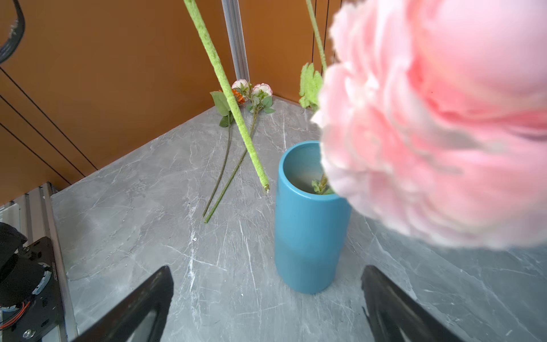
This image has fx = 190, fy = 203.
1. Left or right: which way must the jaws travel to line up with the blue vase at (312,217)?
It's right for the blue vase at (312,217).
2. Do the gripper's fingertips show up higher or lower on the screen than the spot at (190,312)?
The gripper's fingertips are higher in the 2D image.
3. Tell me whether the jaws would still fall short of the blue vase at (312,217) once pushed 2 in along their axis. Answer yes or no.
Yes.
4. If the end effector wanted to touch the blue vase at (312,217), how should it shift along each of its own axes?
It's 1.6 in right, 1.0 in down and 2.7 in forward in the gripper's frame.
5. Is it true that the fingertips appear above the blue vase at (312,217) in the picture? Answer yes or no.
No.
